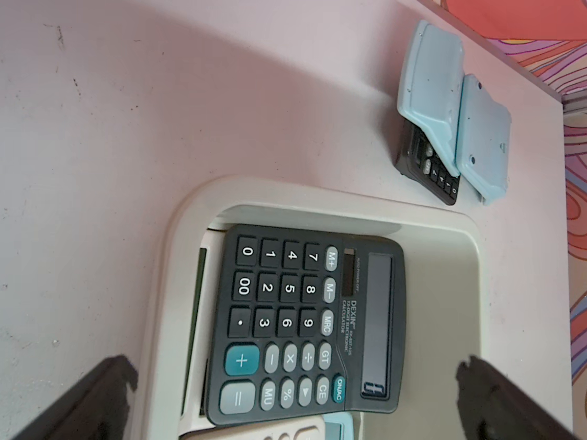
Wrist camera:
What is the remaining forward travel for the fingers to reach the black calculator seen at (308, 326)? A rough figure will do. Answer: ~5 inches.
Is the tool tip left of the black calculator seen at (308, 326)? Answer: Yes.
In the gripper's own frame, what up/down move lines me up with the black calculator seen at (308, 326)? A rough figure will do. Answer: 4 inches down.
